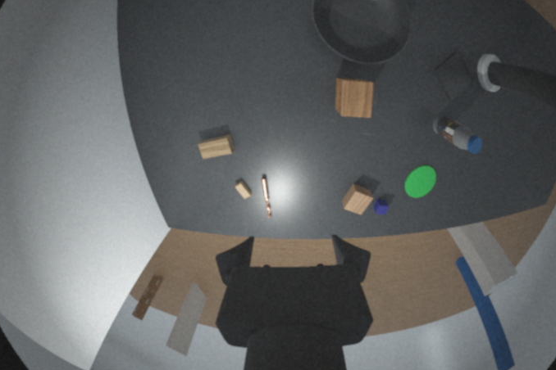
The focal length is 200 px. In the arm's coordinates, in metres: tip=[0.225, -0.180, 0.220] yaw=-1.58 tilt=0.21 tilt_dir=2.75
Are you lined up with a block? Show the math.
Block: pixel (354, 97)
Where the gripper would land: (301, 137)
Error right in the image ≈ 0.084 m
Error up in the image ≈ 0.092 m
Image right, in the arm's axes = (cos(yaw), sin(yaw)) = (cos(-1.58), sin(-1.58)) = (-0.009, -1.000)
Image up, in the arm's axes = (-sin(yaw), cos(yaw)) = (1.000, -0.009)
Move = error right × image right + error up × image up = 0.084 × (-0.009, -1.000) + 0.092 × (1.000, -0.009) = (0.091, -0.085) m
Target = tip + move = (0.225, -0.180) + (0.091, -0.085) = (0.316, -0.265) m
Length of the move = √(0.091² + (-0.085)²) = 0.125 m
Lined up (within 0.02 m)? 0.125 ≥ 0.02, so no
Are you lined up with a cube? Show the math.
Cube: pixel (380, 206)
Where the gripper would land: (301, 137)
Error right in the image ≈ 0.187 m
Error up in the image ≈ -0.153 m
Image right, in the arm's axes = (cos(yaw), sin(yaw)) = (cos(-1.58), sin(-1.58)) = (-0.009, -1.000)
Image up, in the arm's axes = (-sin(yaw), cos(yaw)) = (1.000, -0.009)
Move = error right × image right + error up × image up = 0.187 × (-0.009, -1.000) + (-0.153) × (1.000, -0.009) = (-0.155, -0.186) m
Target = tip + move = (0.225, -0.180) + (-0.155, -0.186) = (0.070, -0.366) m
Length of the move = √((-0.155)² + (-0.186)²) = 0.242 m
Lined up (within 0.02 m)? 0.242 ≥ 0.02, so no
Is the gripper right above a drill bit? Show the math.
Drill bit: pixel (266, 196)
Where the gripper would land: (301, 137)
Error right in the image ≈ -0.081 m
Error up in the image ≈ -0.137 m
Image right, in the arm's axes = (cos(yaw), sin(yaw)) = (cos(-1.58), sin(-1.58)) = (-0.009, -1.000)
Image up, in the arm's axes = (-sin(yaw), cos(yaw)) = (1.000, -0.009)
Move = error right × image right + error up × image up = -0.081 × (-0.009, -1.000) + (-0.137) × (1.000, -0.009) = (-0.136, 0.082) m
Target = tip + move = (0.225, -0.180) + (-0.136, 0.082) = (0.089, -0.098) m
Length of the move = √((-0.136)² + 0.082²) = 0.159 m
Lined up (within 0.02 m)? 0.159 ≥ 0.02, so no
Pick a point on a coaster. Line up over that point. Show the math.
Coaster: pixel (420, 181)
Where the gripper would land: (301, 137)
Error right in the image ≈ 0.290 m
Error up in the image ≈ -0.097 m
Image right, in the arm's axes = (cos(yaw), sin(yaw)) = (cos(-1.58), sin(-1.58)) = (-0.009, -1.000)
Image up, in the arm's axes = (-sin(yaw), cos(yaw)) = (1.000, -0.009)
Move = error right × image right + error up × image up = 0.290 × (-0.009, -1.000) + (-0.097) × (1.000, -0.009) = (-0.100, -0.289) m
Target = tip + move = (0.225, -0.180) + (-0.100, -0.289) = (0.125, -0.469) m
Length of the move = √((-0.100)² + (-0.289)²) = 0.306 m
Already lined up (within 0.02 m)? 0.306 ≥ 0.02, so no
